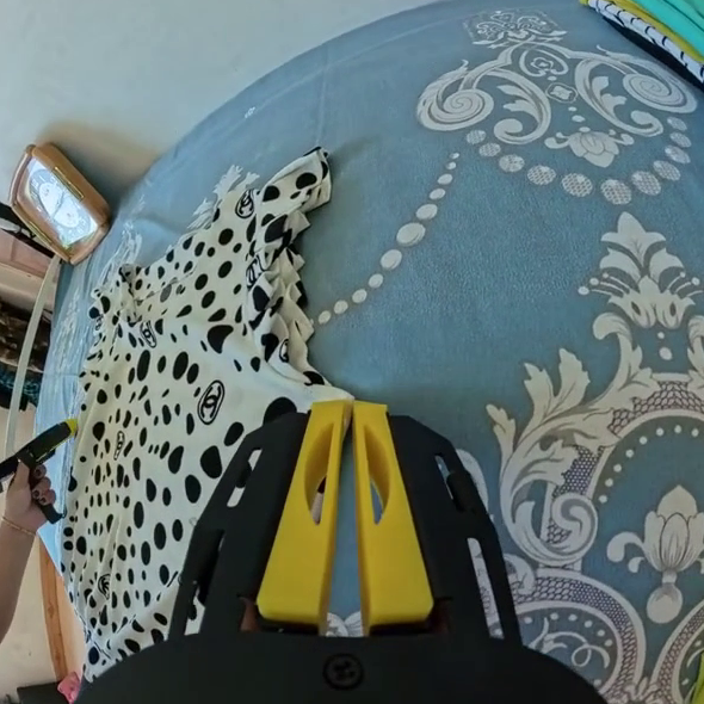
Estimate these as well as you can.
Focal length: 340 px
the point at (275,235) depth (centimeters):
27.7
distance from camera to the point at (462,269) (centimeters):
19.7
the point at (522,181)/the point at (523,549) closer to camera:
point at (523,549)
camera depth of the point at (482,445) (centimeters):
15.6
